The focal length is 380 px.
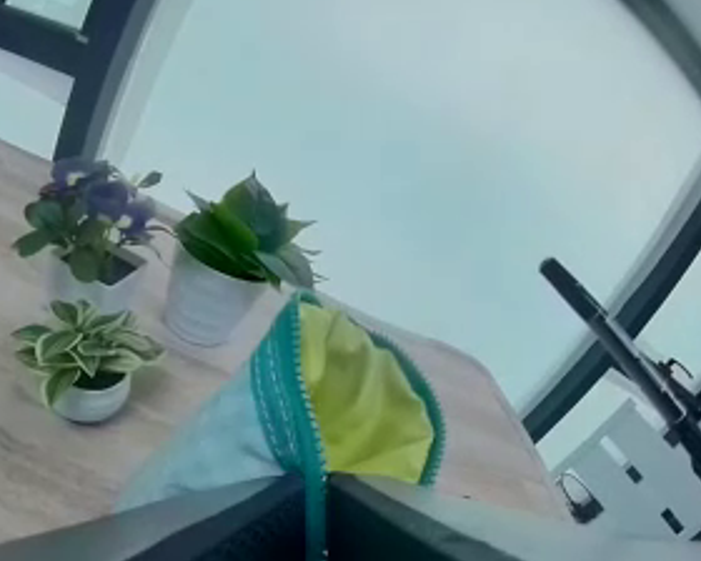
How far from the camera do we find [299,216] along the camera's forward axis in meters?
0.98

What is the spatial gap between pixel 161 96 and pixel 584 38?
1.11m

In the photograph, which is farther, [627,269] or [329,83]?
[627,269]

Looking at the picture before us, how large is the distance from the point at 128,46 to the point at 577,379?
1.65 metres

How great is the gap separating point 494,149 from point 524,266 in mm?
368

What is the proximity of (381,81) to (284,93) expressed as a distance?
0.779 feet

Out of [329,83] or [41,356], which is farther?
[329,83]

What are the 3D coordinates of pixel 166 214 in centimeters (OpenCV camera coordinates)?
(-31.0, -11.5, 58.9)

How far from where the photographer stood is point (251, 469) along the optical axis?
103 millimetres

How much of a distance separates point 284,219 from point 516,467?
47.8 cm

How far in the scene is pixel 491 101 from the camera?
900 millimetres

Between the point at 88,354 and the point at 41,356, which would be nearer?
the point at 41,356

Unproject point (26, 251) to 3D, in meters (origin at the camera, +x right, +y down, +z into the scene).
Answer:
(-0.224, -0.022, 0.208)

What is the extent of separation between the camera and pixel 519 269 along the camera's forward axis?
3.629 feet

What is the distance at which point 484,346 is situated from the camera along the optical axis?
1.21 metres

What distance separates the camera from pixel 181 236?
0.976ft

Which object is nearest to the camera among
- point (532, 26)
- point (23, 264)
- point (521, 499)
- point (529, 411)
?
point (23, 264)

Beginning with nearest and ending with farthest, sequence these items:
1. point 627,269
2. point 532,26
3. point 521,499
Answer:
point 521,499
point 532,26
point 627,269

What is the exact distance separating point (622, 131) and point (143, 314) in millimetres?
1257

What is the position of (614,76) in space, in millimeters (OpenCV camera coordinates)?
(741, -565, 883)

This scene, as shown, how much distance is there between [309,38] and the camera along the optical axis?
0.81 meters

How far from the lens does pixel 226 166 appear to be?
3.001 ft

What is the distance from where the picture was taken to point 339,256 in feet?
3.42
